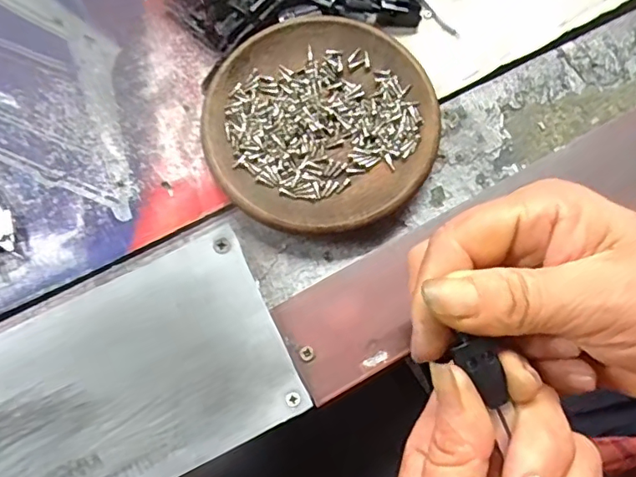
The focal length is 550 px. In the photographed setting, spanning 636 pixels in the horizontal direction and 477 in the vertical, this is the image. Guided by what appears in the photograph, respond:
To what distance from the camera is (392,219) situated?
0.913 feet

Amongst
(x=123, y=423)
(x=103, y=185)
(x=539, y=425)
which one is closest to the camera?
(x=539, y=425)

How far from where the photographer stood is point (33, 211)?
0.279m

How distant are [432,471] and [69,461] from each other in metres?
0.159

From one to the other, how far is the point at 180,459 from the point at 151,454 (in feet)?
0.043

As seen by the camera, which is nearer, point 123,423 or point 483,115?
point 123,423

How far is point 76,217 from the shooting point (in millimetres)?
279

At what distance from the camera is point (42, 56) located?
30.2cm

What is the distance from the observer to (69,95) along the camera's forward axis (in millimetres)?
296

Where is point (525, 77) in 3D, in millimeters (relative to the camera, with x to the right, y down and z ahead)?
(112, -87, 297)

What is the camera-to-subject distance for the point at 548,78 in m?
0.296

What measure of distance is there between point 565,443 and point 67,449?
0.663 feet

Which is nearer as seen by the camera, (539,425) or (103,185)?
(539,425)

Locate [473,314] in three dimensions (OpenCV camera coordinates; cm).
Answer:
(5.0, 2.4, 17.6)

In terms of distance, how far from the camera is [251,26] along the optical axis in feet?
0.959

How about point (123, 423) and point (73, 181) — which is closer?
point (123, 423)

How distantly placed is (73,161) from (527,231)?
0.730 ft

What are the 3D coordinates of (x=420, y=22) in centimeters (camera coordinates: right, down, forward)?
(5.7, -12.0, 30.6)

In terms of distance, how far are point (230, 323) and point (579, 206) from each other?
0.156m

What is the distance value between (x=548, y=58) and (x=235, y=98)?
0.171 metres

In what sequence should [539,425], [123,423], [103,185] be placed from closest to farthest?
[539,425] < [123,423] < [103,185]

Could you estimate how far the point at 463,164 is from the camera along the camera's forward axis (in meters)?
0.285

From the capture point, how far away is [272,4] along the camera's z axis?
0.963 feet
